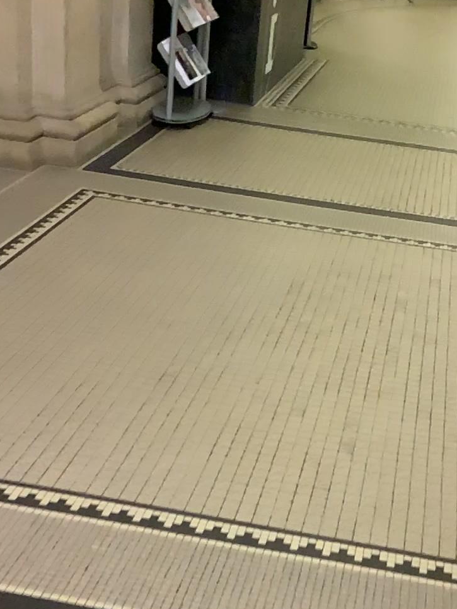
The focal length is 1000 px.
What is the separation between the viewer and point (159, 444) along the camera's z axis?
2.84 metres

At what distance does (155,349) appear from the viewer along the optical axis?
11.2 feet

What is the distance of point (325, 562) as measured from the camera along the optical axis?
2382mm

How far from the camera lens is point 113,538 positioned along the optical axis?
2.41 metres

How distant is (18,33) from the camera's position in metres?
5.18

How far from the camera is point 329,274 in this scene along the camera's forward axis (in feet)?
14.0

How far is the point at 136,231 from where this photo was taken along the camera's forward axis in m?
4.55

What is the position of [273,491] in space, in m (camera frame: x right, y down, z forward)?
(0.12, 0.50, 2.65)

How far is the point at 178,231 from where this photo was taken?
181 inches

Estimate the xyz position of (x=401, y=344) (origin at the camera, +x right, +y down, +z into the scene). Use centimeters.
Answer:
(63, 15, 363)

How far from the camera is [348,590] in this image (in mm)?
2286
